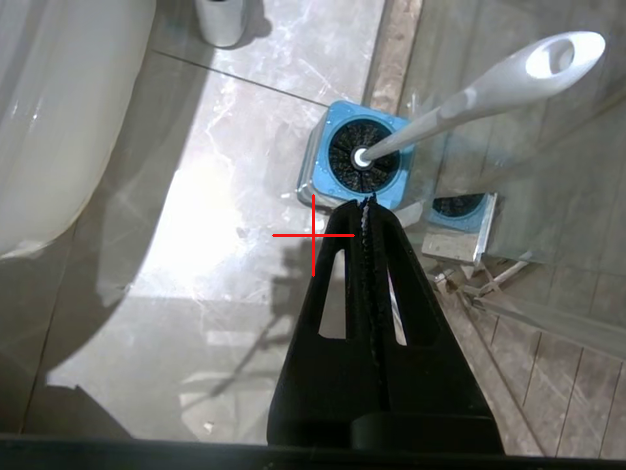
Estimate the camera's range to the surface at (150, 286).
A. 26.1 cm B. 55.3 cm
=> B
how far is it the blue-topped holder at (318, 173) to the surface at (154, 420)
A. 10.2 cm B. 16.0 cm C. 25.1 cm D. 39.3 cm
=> D
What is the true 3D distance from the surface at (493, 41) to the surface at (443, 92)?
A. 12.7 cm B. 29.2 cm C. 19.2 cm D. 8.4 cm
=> A
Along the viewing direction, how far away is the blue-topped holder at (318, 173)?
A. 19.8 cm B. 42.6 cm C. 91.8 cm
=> B
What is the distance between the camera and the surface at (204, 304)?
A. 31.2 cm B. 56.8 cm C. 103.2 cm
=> B
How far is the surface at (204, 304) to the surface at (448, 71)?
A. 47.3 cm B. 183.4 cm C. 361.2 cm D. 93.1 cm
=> A
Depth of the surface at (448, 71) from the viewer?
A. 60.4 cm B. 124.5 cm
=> A
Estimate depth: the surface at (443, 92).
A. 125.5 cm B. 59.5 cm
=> B
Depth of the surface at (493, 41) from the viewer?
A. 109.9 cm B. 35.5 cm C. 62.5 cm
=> C
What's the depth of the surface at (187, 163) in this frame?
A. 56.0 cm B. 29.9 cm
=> A
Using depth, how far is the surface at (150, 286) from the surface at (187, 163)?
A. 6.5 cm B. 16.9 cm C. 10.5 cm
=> B
